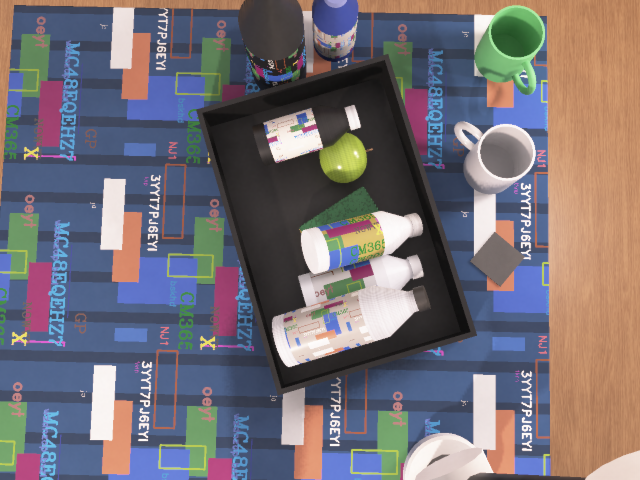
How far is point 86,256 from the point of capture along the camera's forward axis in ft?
3.538

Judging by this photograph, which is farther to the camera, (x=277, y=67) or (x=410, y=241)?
(x=410, y=241)

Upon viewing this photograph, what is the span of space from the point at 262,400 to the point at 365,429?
5.61 inches

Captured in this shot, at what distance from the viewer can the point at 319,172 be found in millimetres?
1086

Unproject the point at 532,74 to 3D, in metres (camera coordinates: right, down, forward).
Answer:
(0.274, -0.213, 1.019)

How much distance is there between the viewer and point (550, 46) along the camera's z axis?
191.8 centimetres

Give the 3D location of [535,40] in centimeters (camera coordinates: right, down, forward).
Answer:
(28.5, -26.4, 104.6)

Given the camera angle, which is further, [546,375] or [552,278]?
[552,278]

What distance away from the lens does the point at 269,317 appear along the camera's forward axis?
106.5cm

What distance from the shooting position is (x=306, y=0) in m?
1.934

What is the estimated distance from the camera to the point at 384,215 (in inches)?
39.19

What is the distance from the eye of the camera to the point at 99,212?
3.559 feet

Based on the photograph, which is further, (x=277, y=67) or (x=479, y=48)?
(x=479, y=48)

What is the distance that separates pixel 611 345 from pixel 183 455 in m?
1.168

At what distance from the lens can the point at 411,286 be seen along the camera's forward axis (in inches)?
42.08

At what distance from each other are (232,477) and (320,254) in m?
0.331

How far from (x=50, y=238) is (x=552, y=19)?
4.490ft
